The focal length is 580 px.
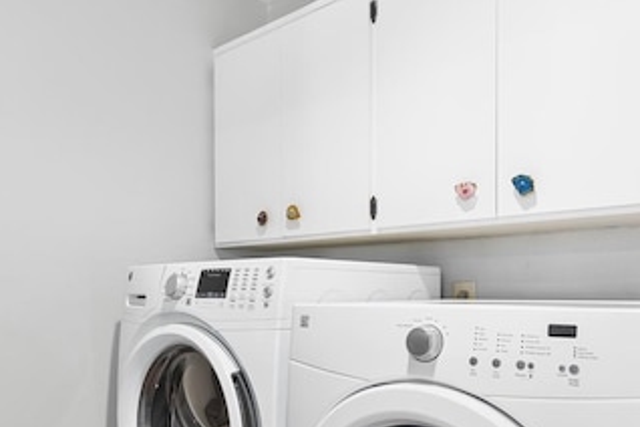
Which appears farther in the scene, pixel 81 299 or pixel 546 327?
pixel 81 299

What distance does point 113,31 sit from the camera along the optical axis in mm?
2022

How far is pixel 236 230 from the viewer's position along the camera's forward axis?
2.19m

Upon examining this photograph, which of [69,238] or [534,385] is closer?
[534,385]

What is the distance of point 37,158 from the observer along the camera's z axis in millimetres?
1738

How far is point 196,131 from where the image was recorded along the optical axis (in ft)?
7.47

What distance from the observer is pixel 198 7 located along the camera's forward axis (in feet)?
7.71

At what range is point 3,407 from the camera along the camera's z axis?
1.54 meters

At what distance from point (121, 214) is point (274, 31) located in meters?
0.84

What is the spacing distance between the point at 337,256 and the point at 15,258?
1226 millimetres

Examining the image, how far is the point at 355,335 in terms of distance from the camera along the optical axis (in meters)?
1.21

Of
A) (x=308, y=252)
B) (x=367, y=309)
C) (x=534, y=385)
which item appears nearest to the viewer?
(x=534, y=385)

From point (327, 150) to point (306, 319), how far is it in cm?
79

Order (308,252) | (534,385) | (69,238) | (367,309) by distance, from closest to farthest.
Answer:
(534,385), (367,309), (69,238), (308,252)

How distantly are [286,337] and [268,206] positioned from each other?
0.80 metres

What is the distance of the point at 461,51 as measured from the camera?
1.71 metres

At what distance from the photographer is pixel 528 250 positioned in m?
1.90

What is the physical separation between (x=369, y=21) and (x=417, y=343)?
1131 mm

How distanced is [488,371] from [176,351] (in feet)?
3.02

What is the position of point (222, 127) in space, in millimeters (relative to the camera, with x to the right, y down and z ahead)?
(-390, -324, 2270)

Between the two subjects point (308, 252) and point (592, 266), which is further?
point (308, 252)

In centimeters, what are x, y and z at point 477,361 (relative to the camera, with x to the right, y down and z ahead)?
(28, 27, 107)

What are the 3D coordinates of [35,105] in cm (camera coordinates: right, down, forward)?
(-90, -34, 176)
